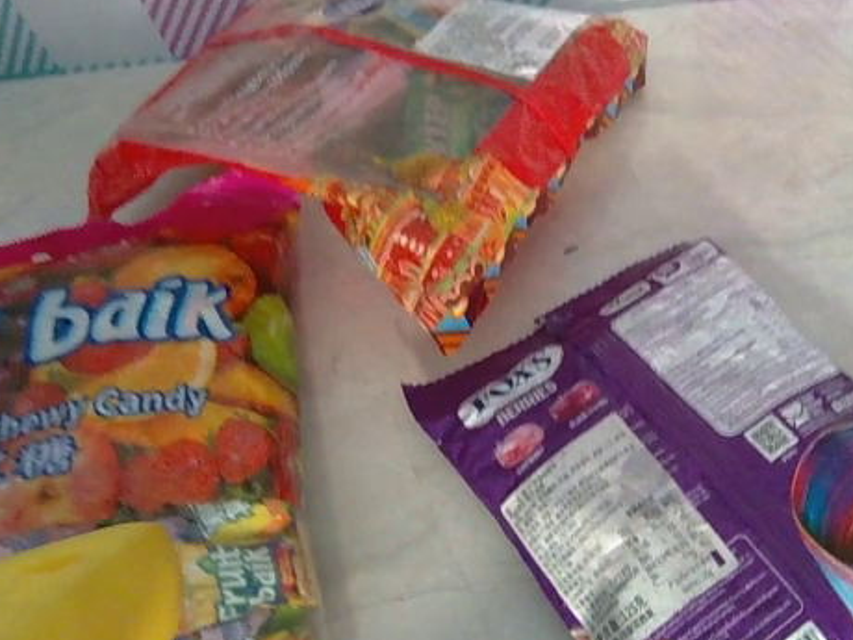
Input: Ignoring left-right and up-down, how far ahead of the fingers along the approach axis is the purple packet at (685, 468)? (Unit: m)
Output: 0.107 m
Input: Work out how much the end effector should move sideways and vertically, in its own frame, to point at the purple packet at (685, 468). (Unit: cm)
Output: right 4.7 cm / down 7.6 cm
